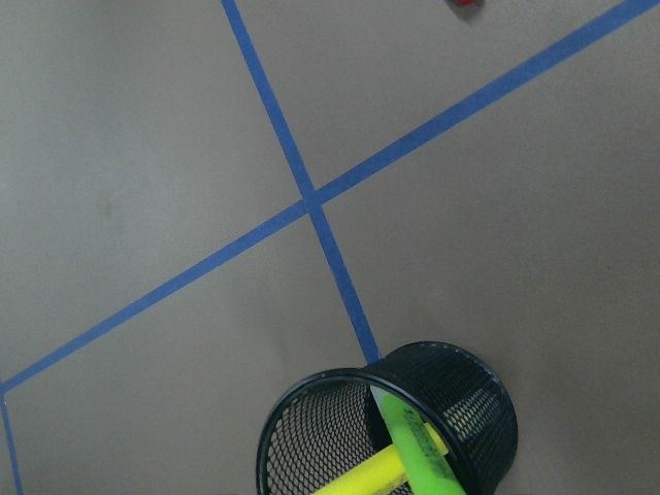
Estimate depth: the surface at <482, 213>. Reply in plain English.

It's about 0.245 metres away.

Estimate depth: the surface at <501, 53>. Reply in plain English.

Approximately 0.243 metres.

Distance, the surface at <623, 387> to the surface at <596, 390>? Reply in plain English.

~0.011 metres

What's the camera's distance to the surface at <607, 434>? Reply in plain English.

0.215 metres or so.

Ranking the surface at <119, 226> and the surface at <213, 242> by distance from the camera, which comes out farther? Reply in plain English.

The surface at <119, 226>, by depth.

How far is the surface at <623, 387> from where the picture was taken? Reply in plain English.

It's 0.212 metres away.

